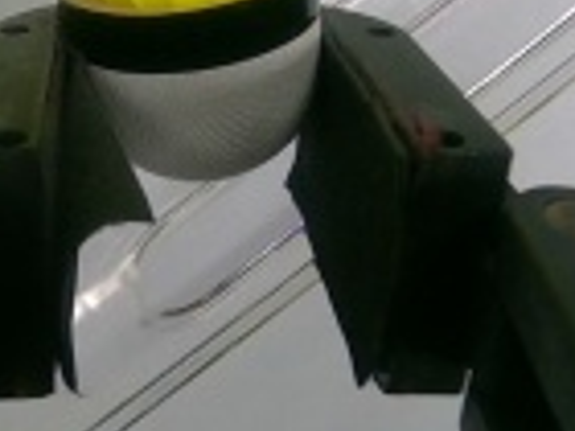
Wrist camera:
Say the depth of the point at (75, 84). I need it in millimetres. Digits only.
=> 96
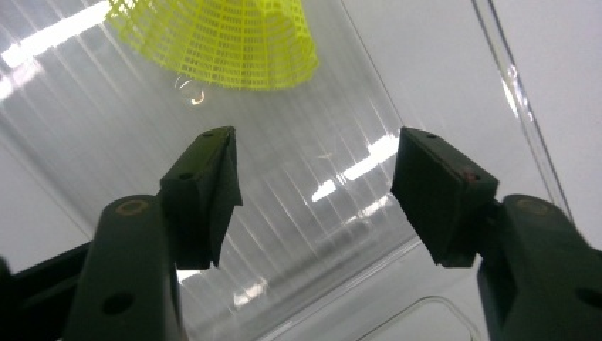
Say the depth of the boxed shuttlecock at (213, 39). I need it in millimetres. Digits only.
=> 127
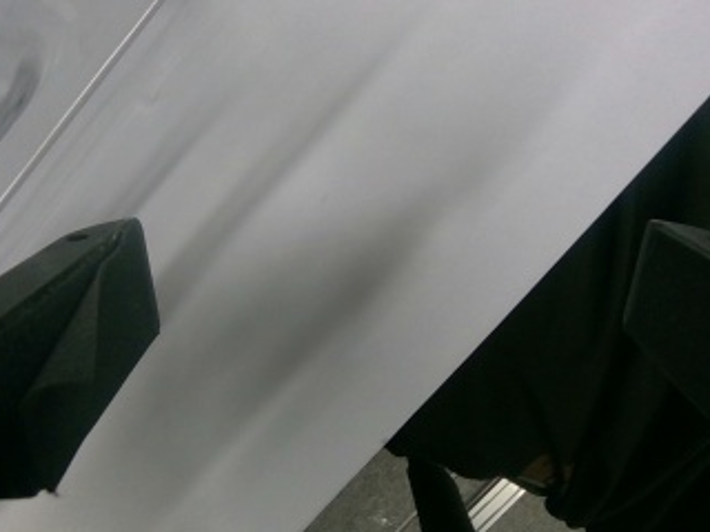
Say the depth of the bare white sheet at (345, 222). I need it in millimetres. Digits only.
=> 128
